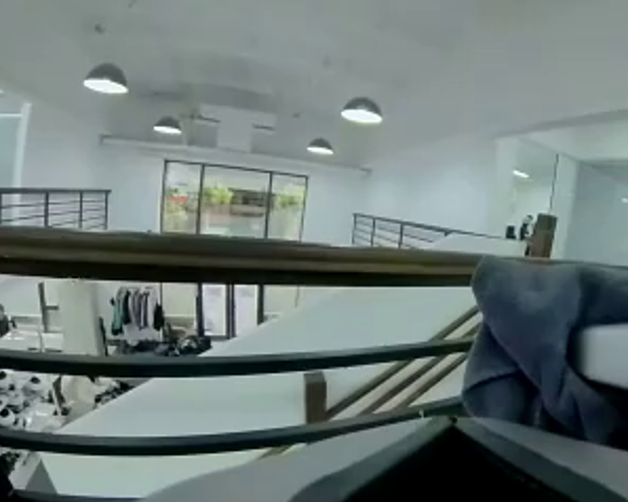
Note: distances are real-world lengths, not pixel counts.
* **dist the spot at pixel 376,197 to the spot at pixel 205,344:** 5.47 meters.
* **shallower of the spot at pixel 422,325 and the spot at pixel 376,197:** The spot at pixel 422,325.
* **viewer distance to the spot at pixel 205,344:** 8.17 meters.
* **the spot at pixel 407,374 distance from lens:** 2.33 meters.
